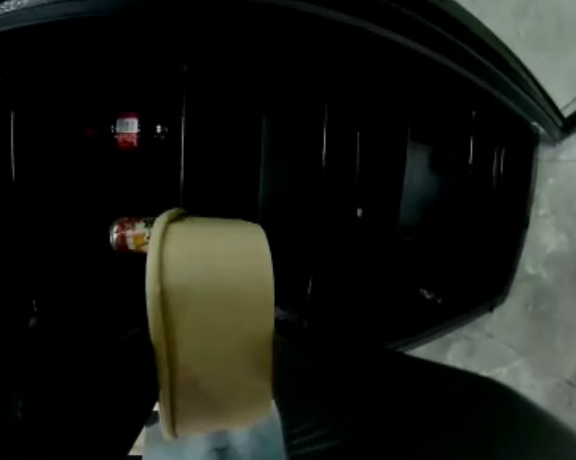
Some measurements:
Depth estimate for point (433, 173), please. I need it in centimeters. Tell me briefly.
Measured from the camera, point (433, 173) is 71.5 cm away.

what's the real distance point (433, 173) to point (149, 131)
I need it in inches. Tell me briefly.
A string stretched from point (433, 173) to point (149, 131) would measure 30.4 in.

